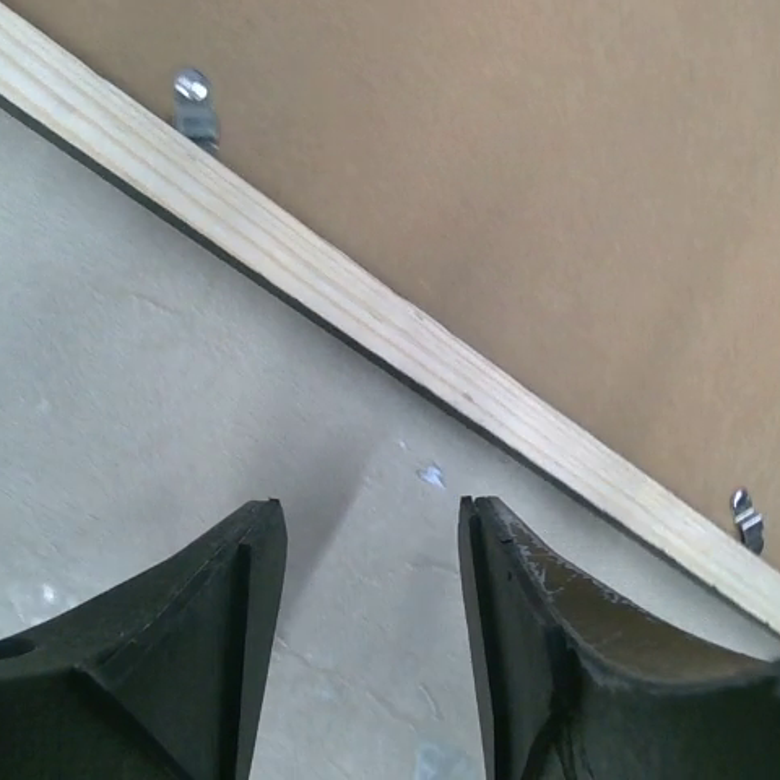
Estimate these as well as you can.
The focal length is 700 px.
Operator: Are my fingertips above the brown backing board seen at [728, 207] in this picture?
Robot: no
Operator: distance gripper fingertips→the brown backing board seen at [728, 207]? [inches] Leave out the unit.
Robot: 5.4
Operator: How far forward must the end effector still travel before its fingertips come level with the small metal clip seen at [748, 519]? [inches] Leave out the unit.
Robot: 1.3
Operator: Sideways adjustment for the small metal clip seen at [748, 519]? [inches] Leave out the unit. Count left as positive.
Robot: -4.4
